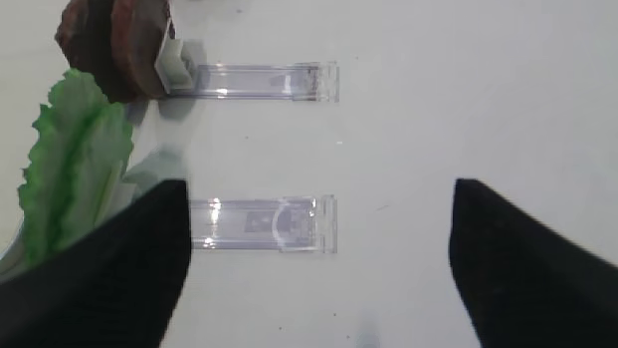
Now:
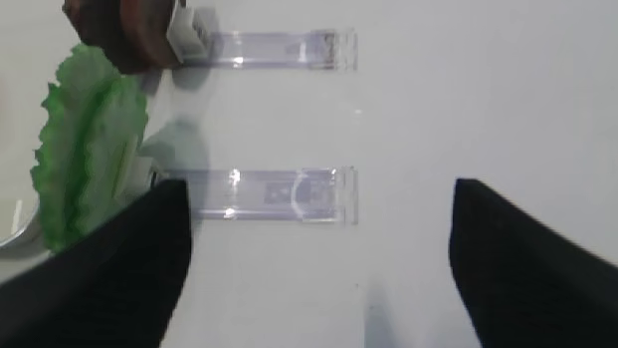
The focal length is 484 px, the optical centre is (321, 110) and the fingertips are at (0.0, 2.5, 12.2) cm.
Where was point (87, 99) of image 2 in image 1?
[76, 123]
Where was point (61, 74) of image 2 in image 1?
[53, 96]
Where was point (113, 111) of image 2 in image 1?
[101, 135]
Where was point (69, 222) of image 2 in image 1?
[51, 243]
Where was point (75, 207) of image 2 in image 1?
[58, 228]
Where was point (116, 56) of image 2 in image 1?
[105, 84]
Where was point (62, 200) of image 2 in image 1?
[46, 220]
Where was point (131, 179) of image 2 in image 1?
[114, 205]
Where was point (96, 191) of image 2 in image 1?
[79, 213]
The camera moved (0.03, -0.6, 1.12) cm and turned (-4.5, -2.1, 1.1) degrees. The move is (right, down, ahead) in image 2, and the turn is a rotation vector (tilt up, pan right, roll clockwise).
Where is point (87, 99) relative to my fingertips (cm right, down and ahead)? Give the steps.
Match in image 1: (76, 123)
Lens distortion: small
With the camera's turn undone = (76, 123) rotated by (4.5, 2.1, -1.1) degrees = (98, 90)
Parallax in x = 98 - 87 = 11 px
Pixels from centre = 98 - 321 = -223 px
Depth = (focal length * move right - pixels from centre * move ahead) / parallax = (484 * 0.03 - (-223) * 1.12) / 11 = (14.52 - (-249.76)) / 11 = 264.28 / 11 = 24.0 cm
Right of the camera = (x - centre x) * depth / focal length = (87 - 321) * 24.0 / 484 = -11.6 cm
Down from the camera = (y - centre y) * depth / focal length = (99 - 110) * 24.0 / 484 = -0.5 cm
From the fingertips = (right, down, depth) - fingertips = (-11.6, -0.5, 24.0) - (0.0, 2.5, 12.2) = (-11.6, -3.0, 11.8) cm
If I closed now, would that point be between the fingertips? no
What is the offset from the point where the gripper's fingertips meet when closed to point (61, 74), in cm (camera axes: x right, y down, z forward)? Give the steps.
Match in image 1: (53, 96)
Lens distortion: small
With the camera's turn undone = (53, 96) rotated by (4.5, 2.1, -1.1) degrees = (74, 63)
Parallax in x = 74 - 61 = 13 px
Pixels from centre = 74 - 321 = -247 px
Depth = (focal length * move right - pixels from centre * move ahead) / parallax = (484 * 0.03 - (-247) * 1.12) / 13 = (14.52 - (-276.64)) / 13 = 291.16 / 13 = 22.4 cm
Right of the camera = (x - centre x) * depth / focal length = (61 - 321) * 22.4 / 484 = -12.0 cm
Down from the camera = (y - centre y) * depth / focal length = (74 - 110) * 22.4 / 484 = -1.7 cm
From the fingertips = (right, down, depth) - fingertips = (-12.0, -1.7, 22.4) - (0.0, 2.5, 12.2) = (-12.0, -4.2, 10.2) cm
If I closed now, would that point be between the fingertips? no
